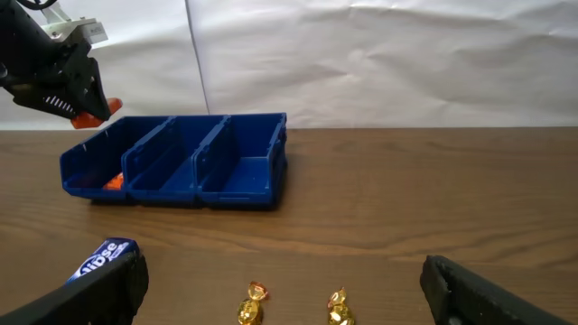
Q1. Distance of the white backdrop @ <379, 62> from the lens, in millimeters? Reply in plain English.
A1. The white backdrop @ <379, 62> has a depth from the camera of 527 mm.

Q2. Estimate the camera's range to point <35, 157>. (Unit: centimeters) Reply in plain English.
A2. Looking through the camera, point <35, 157> is about 58.6 cm away.

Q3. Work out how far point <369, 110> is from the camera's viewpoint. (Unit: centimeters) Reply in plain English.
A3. The distance between the lens and point <369, 110> is 57.6 cm.

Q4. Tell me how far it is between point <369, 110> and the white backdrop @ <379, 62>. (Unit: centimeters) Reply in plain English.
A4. The distance from point <369, 110> to the white backdrop @ <379, 62> is 9.1 cm.

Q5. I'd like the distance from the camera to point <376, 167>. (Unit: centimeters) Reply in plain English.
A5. Point <376, 167> has a depth from the camera of 46.9 cm.

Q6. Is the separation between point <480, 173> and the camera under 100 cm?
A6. Yes

